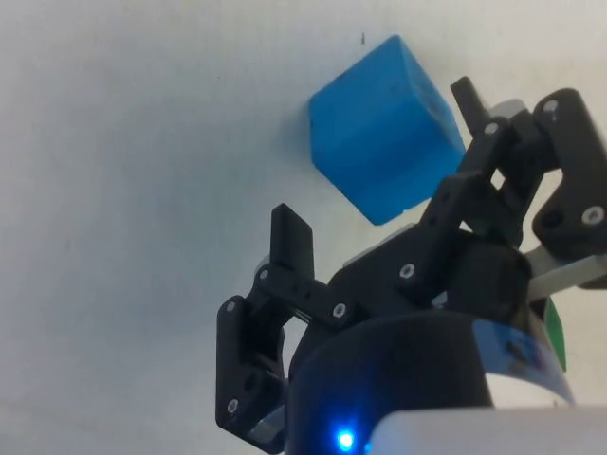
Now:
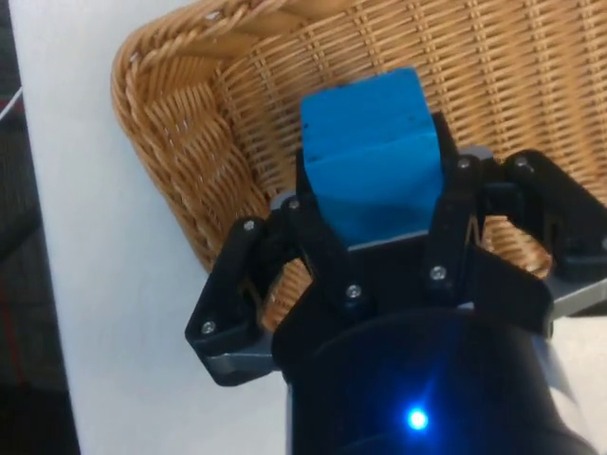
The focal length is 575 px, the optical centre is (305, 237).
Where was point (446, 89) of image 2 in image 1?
out of view
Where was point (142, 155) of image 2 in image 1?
out of view
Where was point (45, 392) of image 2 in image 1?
out of view
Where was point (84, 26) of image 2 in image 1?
out of view
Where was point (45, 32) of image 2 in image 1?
out of view
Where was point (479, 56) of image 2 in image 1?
out of view
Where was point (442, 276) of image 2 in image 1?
moved
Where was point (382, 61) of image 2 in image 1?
out of view
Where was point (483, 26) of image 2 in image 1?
out of view
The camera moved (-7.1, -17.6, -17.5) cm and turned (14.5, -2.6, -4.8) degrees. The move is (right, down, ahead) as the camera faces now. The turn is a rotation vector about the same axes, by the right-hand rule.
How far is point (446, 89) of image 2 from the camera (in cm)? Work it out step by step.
Same point in image 1: out of view, so can't triangulate
Depth ~ 29.8 cm
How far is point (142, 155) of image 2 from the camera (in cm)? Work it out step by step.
Same point in image 1: out of view, so can't triangulate
Depth ~ 27.2 cm
